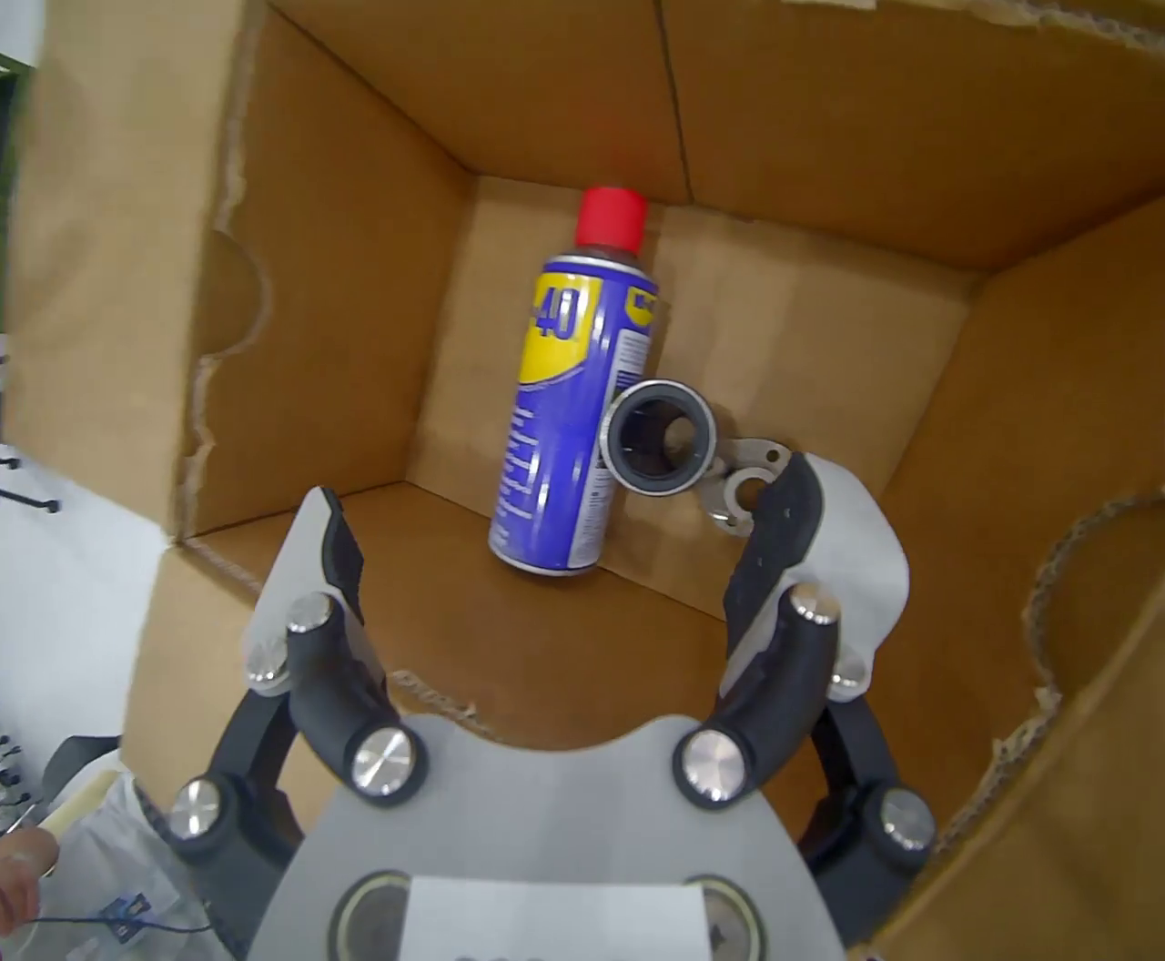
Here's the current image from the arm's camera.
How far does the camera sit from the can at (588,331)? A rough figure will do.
20 centimetres
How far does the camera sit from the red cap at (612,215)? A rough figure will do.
21 centimetres
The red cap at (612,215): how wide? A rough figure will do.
3 centimetres
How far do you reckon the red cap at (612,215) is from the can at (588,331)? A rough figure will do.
6 centimetres
